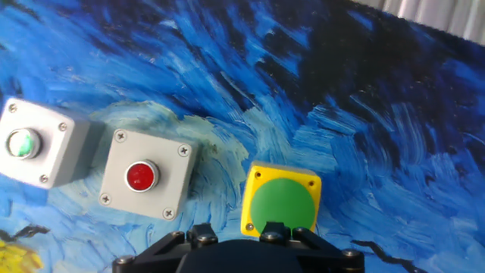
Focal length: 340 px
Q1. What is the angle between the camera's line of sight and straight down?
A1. 1 deg

